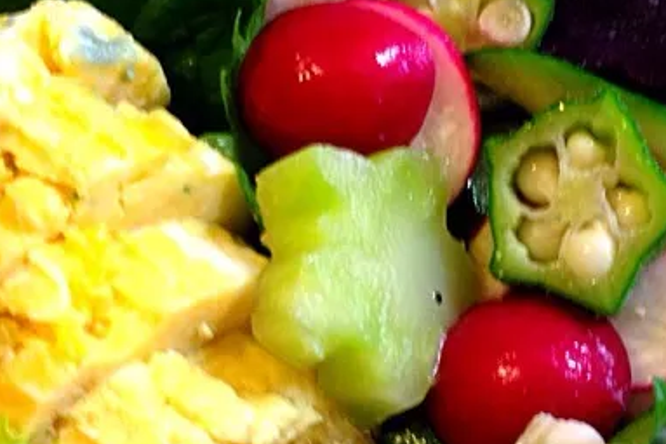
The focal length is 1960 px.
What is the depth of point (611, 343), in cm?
23.1
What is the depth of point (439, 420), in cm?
23.0
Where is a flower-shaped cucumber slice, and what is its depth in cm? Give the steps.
Location: (359, 274)
Opposite edges: (341, 148), (379, 420)
Size in pixels = √((379 - 341)² + (420 - 148)²) = 275 px
Physical size ≈ 3.1 cm
Depth = focal length × physical size / size in pixels = 1960 × 3.1 / 275 = 22.1 cm
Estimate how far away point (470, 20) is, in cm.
24.9
